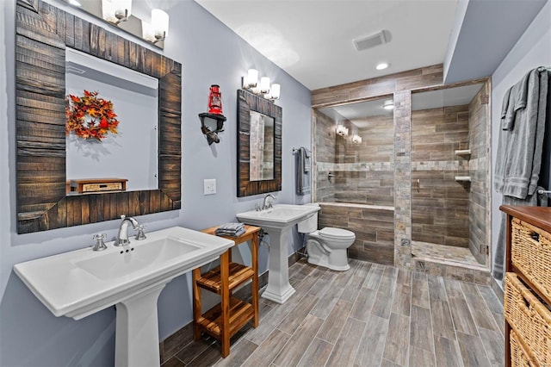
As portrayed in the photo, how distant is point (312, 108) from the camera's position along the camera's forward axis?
3609mm

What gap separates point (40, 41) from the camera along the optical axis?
1072 mm

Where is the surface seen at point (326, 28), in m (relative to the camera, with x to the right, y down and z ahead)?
(0.45, -1.35, 2.09)

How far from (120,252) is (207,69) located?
1.45 m

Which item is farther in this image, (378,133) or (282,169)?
(378,133)

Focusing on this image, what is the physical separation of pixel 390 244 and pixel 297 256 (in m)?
1.19

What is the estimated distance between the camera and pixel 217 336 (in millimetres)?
1604

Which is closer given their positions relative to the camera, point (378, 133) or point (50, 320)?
point (50, 320)

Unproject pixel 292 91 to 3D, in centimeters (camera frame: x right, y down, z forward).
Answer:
(22, -119, 309)

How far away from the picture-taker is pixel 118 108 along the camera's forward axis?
1370 mm

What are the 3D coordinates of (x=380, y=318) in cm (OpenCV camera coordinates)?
(87, 111, 197)

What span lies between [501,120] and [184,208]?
2614 mm

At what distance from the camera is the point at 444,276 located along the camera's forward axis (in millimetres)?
2721

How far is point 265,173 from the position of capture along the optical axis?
2570 mm

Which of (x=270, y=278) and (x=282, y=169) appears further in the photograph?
(x=282, y=169)

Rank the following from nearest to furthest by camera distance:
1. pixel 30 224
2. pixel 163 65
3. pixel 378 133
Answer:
pixel 30 224 → pixel 163 65 → pixel 378 133

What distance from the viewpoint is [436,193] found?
3.67 metres

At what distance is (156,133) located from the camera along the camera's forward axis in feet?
5.05

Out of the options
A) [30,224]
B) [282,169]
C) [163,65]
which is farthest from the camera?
[282,169]

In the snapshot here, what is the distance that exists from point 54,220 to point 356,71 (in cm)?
313

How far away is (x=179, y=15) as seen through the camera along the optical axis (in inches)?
65.9

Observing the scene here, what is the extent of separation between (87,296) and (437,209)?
4.25m

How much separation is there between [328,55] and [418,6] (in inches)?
35.4
